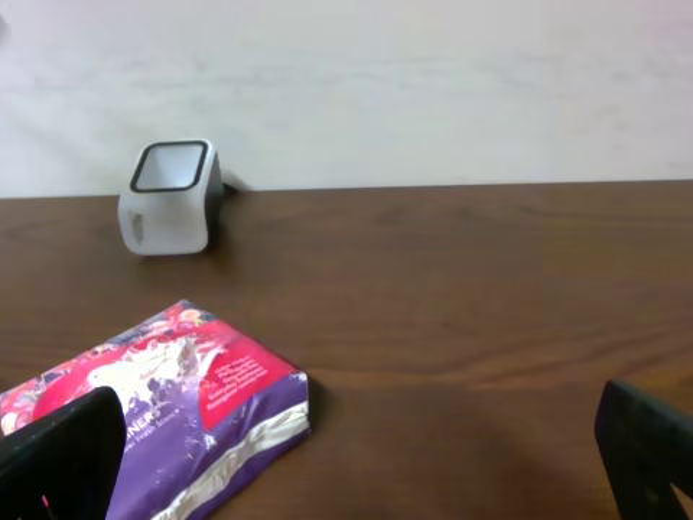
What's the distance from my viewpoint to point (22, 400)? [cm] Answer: 25.1
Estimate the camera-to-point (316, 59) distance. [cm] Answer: 53.2
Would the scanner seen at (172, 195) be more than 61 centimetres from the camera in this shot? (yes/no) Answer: no
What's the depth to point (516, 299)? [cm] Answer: 39.5
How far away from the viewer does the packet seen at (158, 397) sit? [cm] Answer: 23.4
